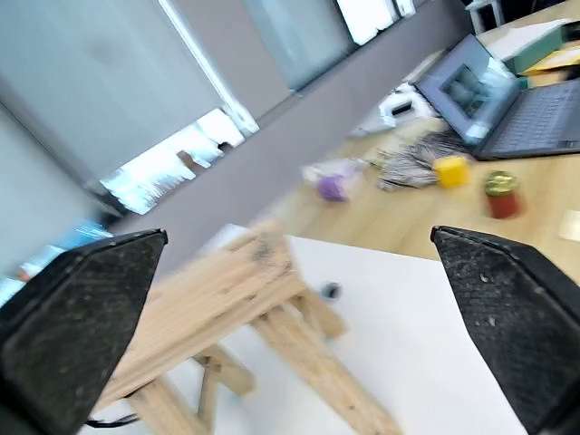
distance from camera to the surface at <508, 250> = 65 millimeters
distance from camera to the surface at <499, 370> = 69 millimeters
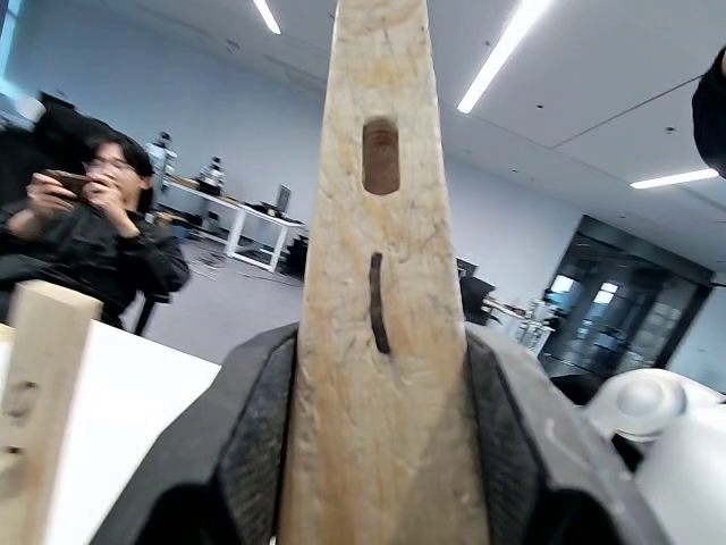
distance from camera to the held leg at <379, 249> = 89 millimeters
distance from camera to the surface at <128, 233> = 1017 millimeters
